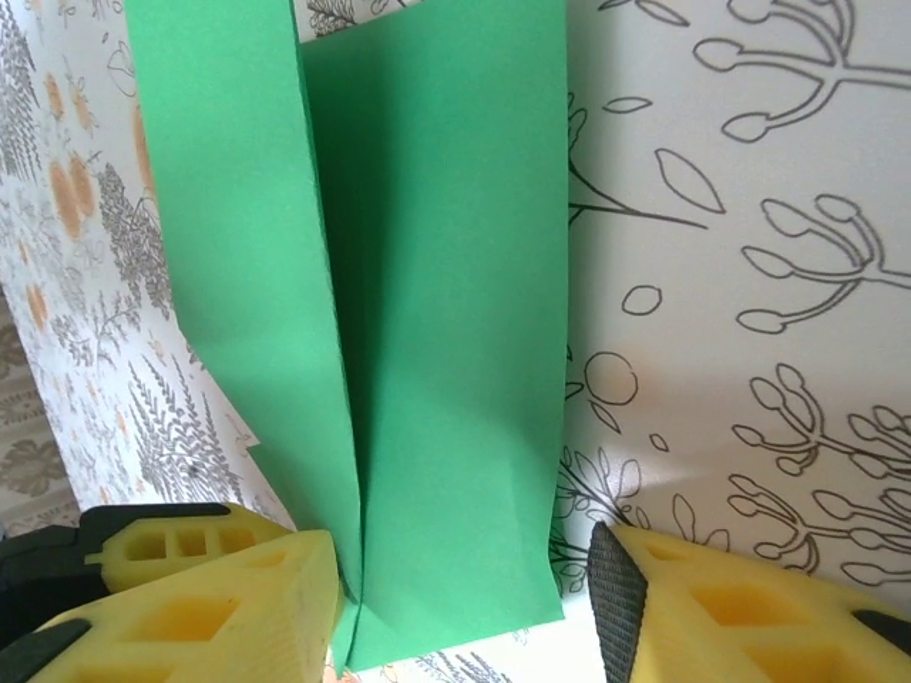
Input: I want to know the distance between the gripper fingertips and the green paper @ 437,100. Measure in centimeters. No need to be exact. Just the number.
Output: 7
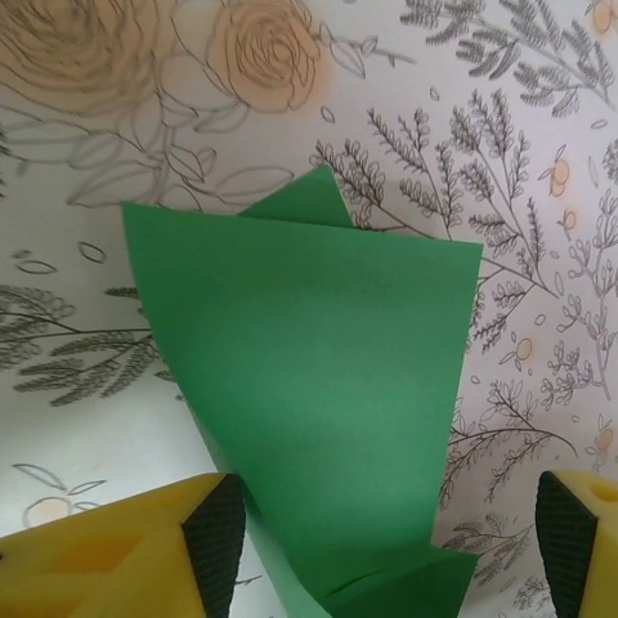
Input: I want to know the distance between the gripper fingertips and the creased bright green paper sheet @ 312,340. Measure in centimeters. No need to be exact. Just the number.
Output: 5
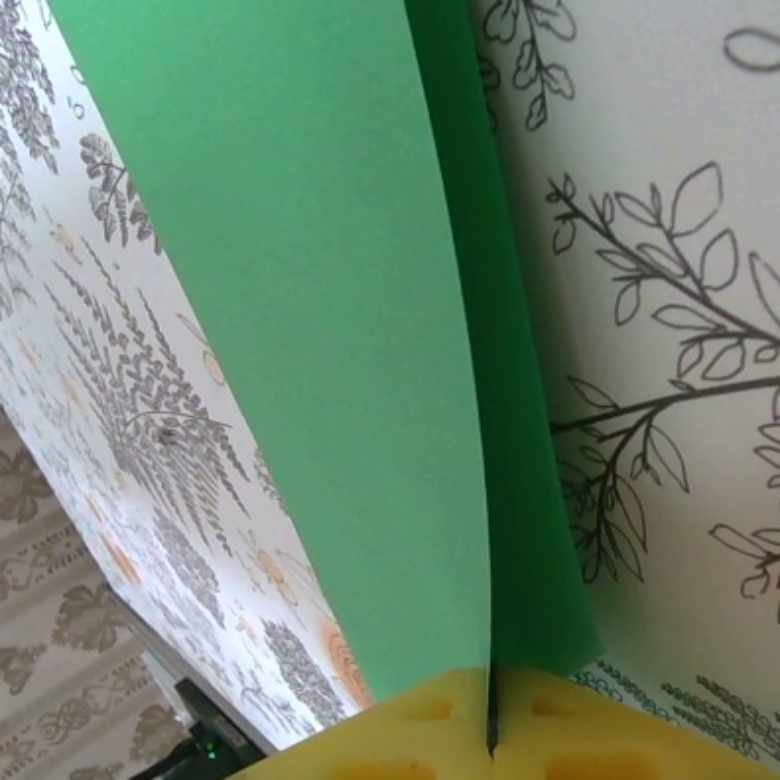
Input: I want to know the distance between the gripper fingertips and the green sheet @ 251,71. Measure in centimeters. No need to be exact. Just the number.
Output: 8
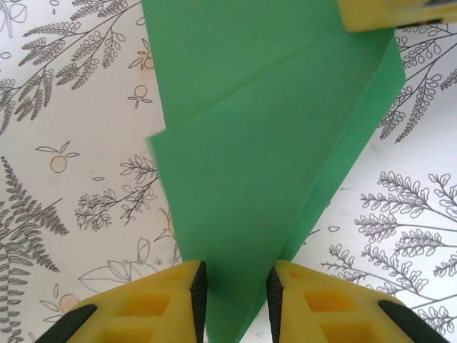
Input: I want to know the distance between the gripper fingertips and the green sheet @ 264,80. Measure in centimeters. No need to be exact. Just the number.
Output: 7
